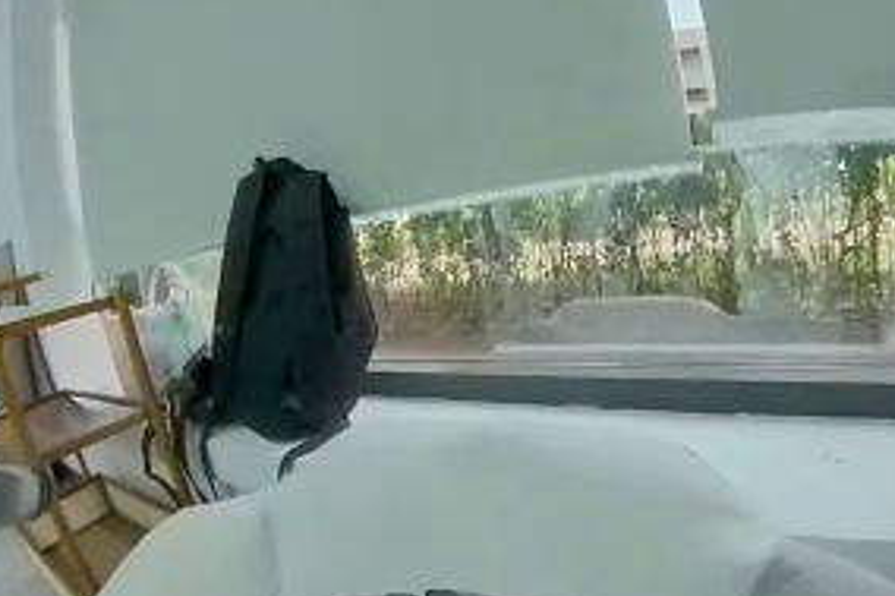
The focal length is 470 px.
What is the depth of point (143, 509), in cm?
110.3
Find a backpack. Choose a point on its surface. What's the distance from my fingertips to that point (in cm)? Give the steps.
Where the fingertips would meet: at (396, 572), depth: about 10.7 cm
Backpack: at (285, 316), depth: about 78.1 cm
Ahead = object depth - fingertip depth = 78.1 - 10.7 = 67.4 cm
Right of the fingertips: about -23.1 cm
Down from the fingertips: about -10.9 cm
Distance = sqrt(ahead^2 + right^2 + down^2) = sqrt(67.4^2 + (-23.1)^2 + (-10.9)^2) = 72.1 cm
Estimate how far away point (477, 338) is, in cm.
96.9
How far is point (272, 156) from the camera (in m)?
0.88
